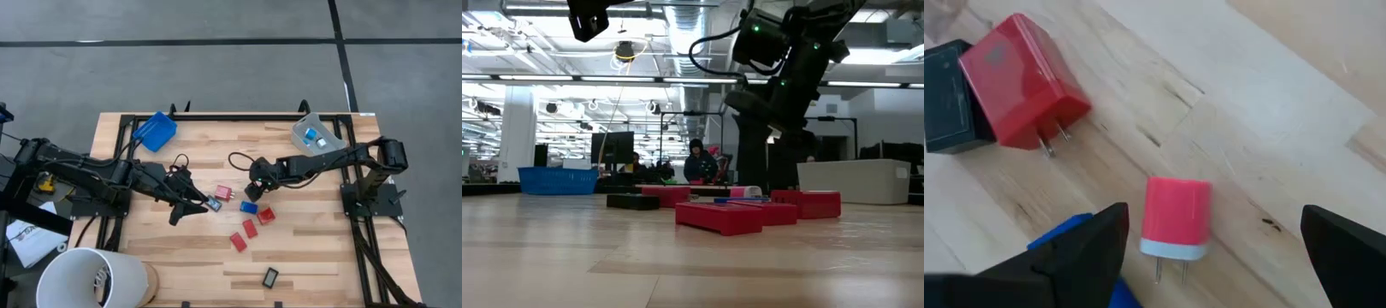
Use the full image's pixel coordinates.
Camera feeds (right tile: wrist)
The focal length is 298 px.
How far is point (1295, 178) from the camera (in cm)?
14.8
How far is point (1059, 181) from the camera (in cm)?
17.3
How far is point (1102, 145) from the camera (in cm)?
16.9
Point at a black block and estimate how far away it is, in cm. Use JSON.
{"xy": [947, 94], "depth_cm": 17.3}
